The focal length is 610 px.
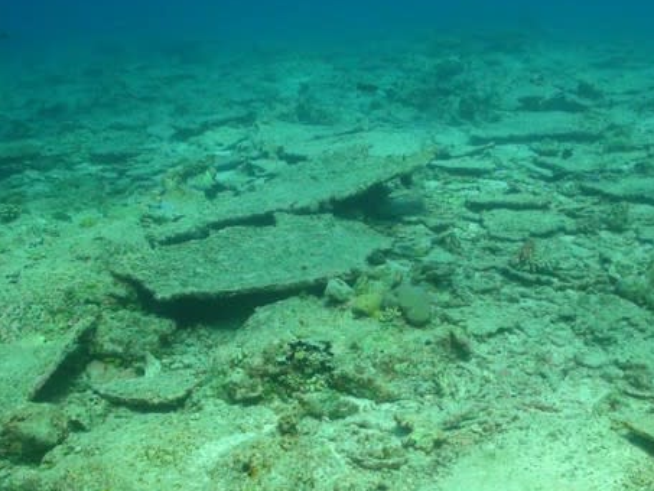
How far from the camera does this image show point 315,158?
446 inches

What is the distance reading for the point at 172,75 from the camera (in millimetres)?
26478

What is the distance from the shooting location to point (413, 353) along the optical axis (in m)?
5.42

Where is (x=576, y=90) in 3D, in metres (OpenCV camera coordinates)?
(7.55, -4.71, 17.85)

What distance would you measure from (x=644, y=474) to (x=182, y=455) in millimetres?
3174

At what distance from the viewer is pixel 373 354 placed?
17.5 ft

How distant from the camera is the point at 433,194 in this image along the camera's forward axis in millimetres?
10547

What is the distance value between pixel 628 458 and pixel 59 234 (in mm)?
8293

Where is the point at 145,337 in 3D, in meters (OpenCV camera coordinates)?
(-1.76, 0.91, 6.25)

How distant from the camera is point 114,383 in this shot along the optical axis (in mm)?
5570

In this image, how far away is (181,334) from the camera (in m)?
6.57

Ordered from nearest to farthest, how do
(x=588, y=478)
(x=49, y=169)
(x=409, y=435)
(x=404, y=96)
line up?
(x=588, y=478)
(x=409, y=435)
(x=49, y=169)
(x=404, y=96)

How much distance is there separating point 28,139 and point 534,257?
14647mm

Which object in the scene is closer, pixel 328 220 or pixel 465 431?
pixel 465 431

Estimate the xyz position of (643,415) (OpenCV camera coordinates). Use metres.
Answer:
(2.50, 1.35, 4.54)

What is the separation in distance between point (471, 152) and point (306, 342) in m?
8.85

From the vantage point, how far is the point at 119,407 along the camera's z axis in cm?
541

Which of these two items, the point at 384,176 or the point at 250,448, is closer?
the point at 250,448

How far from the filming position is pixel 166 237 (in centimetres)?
819

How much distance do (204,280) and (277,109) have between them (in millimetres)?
12909

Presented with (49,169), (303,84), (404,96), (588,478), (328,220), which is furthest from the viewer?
(303,84)

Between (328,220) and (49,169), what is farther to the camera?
(49,169)

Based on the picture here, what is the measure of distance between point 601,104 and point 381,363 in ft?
47.2
